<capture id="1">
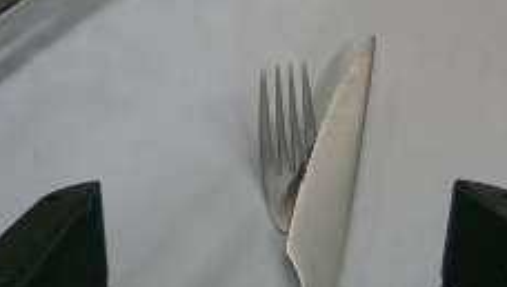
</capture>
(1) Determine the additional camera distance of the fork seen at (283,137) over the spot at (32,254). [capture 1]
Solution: 4.9 inches.
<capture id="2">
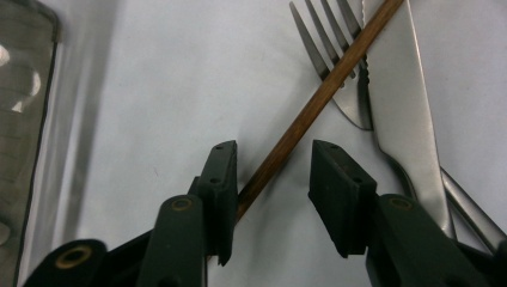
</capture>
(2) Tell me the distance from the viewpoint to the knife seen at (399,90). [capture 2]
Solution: Somewhere near 3.9 inches.
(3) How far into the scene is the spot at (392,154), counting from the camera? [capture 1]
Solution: Estimated at 7.8 inches.
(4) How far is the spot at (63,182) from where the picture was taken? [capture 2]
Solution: Approximately 4.7 inches.
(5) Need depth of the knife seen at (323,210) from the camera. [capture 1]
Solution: 7.0 inches.
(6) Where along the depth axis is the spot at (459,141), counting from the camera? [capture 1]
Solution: Around 8.1 inches.
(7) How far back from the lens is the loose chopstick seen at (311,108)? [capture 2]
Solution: Somewhere near 4.1 inches.
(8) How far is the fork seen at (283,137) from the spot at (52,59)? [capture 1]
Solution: approx 3.8 inches
